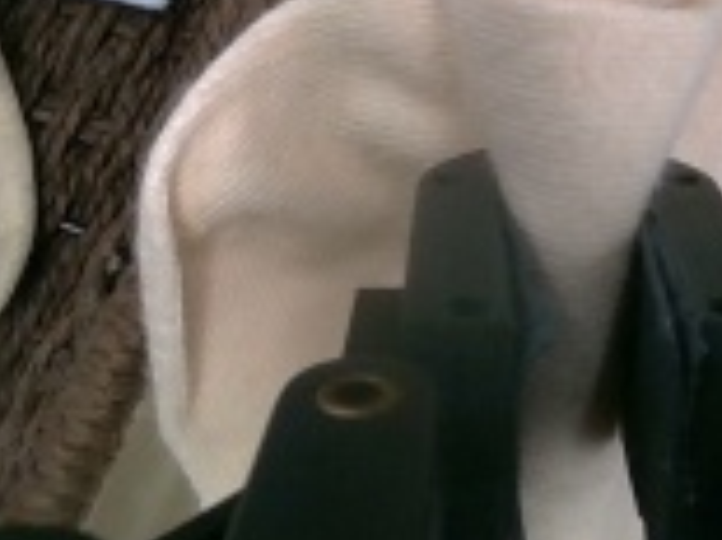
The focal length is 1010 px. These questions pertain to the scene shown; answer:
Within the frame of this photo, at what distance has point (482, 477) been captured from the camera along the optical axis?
8.0cm

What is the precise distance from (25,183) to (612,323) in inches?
6.16

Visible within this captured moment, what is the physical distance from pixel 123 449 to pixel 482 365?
16.9 centimetres

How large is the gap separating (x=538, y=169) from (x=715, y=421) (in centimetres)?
2.8

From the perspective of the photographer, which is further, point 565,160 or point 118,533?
point 118,533

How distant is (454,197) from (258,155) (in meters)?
0.025

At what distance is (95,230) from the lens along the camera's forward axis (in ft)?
0.744

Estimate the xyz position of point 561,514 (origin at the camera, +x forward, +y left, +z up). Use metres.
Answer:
(0.113, -0.022, -0.027)

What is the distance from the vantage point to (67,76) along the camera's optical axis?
22.5 cm

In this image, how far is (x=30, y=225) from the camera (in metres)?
0.219

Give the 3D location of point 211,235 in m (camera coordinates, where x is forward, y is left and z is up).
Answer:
(0.120, 0.017, 0.004)

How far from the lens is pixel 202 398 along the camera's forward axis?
13.7 cm

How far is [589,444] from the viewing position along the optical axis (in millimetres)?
108

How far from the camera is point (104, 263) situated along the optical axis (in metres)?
0.228

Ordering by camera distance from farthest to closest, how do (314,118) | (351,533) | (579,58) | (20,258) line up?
(20,258), (314,118), (579,58), (351,533)

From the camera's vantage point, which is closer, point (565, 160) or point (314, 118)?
point (565, 160)

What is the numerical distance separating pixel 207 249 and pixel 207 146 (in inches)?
0.61

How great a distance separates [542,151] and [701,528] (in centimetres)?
3.5

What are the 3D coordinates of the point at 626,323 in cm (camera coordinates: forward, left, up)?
(9.8, -2.6, -0.5)

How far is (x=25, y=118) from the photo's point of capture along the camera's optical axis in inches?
8.80

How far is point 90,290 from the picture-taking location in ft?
0.747

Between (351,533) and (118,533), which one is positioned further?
(118,533)

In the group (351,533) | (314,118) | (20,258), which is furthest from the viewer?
(20,258)
